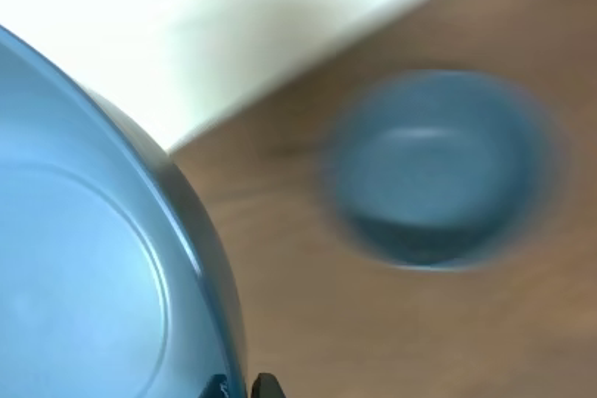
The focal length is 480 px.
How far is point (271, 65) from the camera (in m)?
0.492
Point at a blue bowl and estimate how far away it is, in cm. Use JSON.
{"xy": [440, 173], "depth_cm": 42.0}
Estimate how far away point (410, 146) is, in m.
0.434
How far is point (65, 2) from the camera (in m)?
0.346
